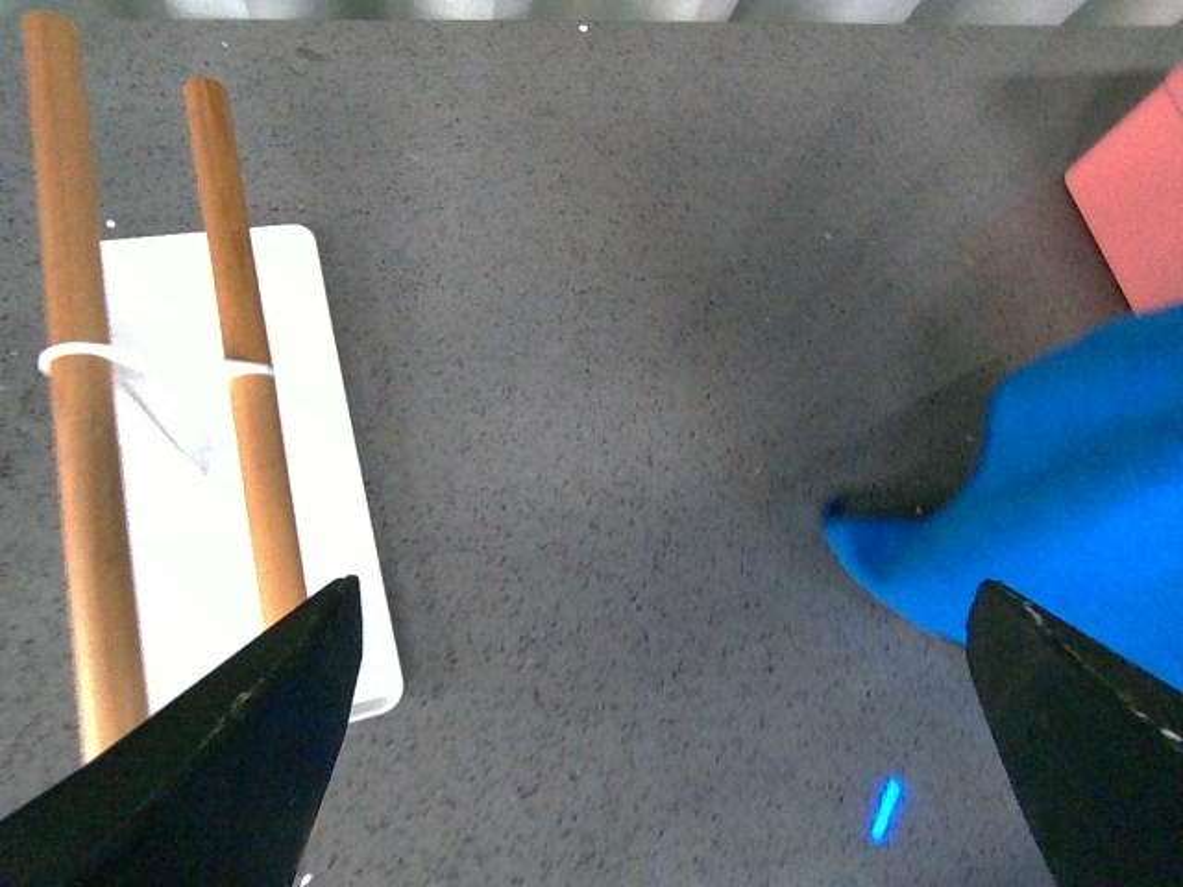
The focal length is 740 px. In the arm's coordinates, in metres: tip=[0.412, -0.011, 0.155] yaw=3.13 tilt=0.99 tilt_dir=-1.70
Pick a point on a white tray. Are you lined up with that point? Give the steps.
White tray: at (182, 481)
Going straight down, the gripper lands at: (496, 748)
Gap right in the picture ≈ -0.151 m
Gap up in the picture ≈ 0.106 m
Picture right, in the arm's axes = (cos(yaw), sin(yaw)) = (cos(3.13), sin(3.13)) = (-1.000, 0.012)
Picture up, in the arm's axes = (-sin(yaw), cos(yaw)) = (-0.012, -1.000)
Move = gap right * picture right + gap up * picture up = -0.151 * (-1.000, 0.012) + 0.106 * (-0.012, -1.000) = (0.150, -0.108) m
Target = tip + move = (0.412, -0.011) + (0.150, -0.108) = (0.562, -0.119) m
Length of the move = sqrt(0.150^2 + (-0.108)^2) = 0.185 m
Lined up (within 0.02 m)? 0.185 >= 0.02, so no
